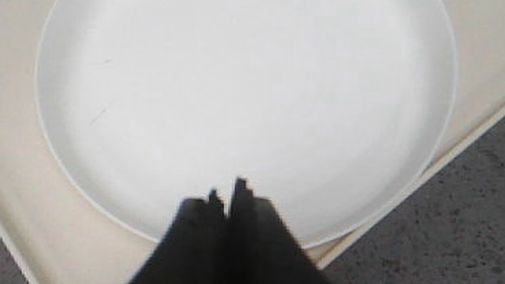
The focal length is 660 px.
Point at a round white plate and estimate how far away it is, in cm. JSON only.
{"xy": [253, 37], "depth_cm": 31.7}
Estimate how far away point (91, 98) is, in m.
0.31
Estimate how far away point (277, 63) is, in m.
0.31
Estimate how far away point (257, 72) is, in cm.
30.7
